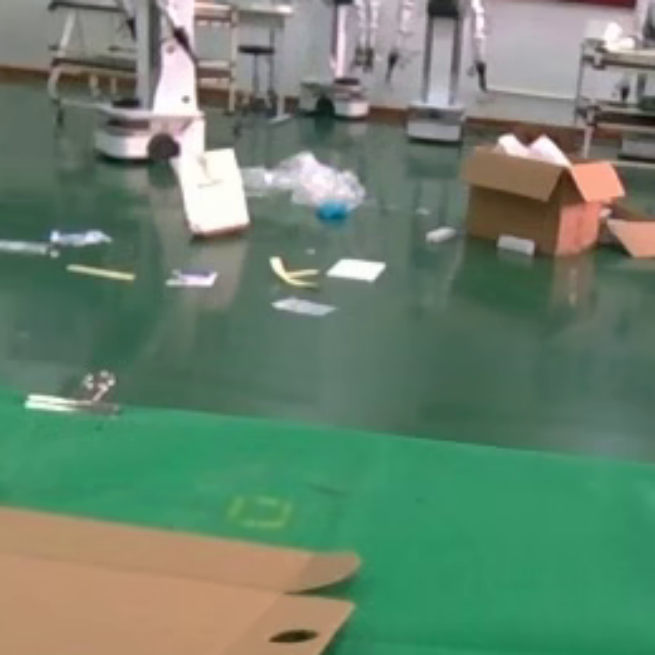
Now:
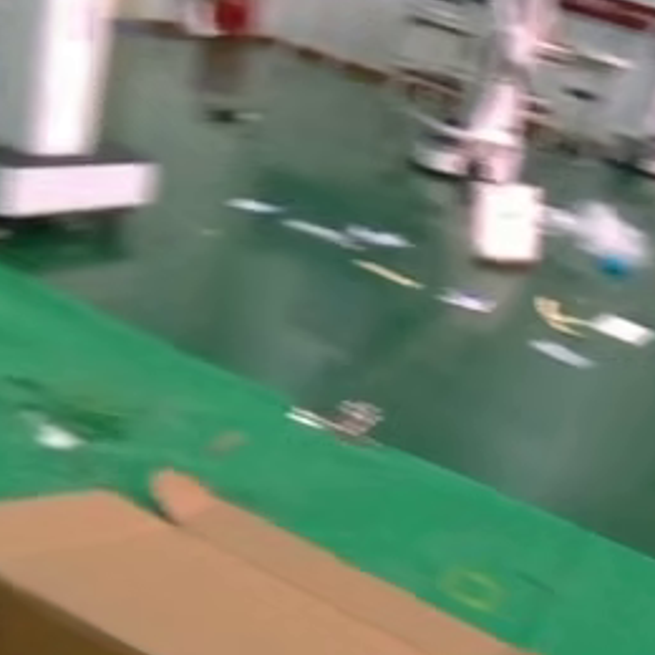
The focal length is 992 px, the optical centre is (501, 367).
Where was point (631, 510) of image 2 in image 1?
[412, 437]
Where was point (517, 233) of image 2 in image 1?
[226, 200]
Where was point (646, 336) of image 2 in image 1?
[381, 270]
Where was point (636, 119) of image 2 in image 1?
[318, 65]
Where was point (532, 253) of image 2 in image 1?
[247, 216]
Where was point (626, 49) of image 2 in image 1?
out of view
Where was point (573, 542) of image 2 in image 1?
[353, 446]
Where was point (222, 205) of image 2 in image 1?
out of view
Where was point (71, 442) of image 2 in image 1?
out of view
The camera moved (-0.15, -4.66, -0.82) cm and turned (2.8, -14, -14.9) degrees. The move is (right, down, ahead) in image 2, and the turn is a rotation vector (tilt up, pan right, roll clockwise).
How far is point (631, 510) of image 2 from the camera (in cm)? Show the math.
Same point in image 1: (412, 437)
Lens distortion: small
With the camera's turn undone = (412, 437) rotated by (-2.8, 14, 14.9) degrees = (632, 492)
Disparity in y = 492 - 510 = -18 px
Pixels from centre = 492 - 367 = 125 px
Depth = (focal length × move down - pixels from centre × move ahead) / disparity = (992 × (-4.66) - 125 × (-0.82)) / (-18) = (-4622.72 - (-102.5)) / (-18) = -4520.22 / (-18) = 251.1 cm
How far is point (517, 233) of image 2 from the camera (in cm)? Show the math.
Same point in image 1: (226, 200)
Lens distortion: small
With the camera's turn undone = (226, 200) rotated by (-2.8, 14, 14.9) degrees = (517, 222)
Disparity in y = 222 - 233 = -11 px
Pixels from centre = 222 - 367 = -145 px
Depth = (focal length × move down - pixels from centre × move ahead) / disparity = (992 × (-4.66) - (-145) × (-0.82)) / (-11) = (-4622.72 - 118.9) / (-11) = -4741.62 / (-11) = 431.1 cm
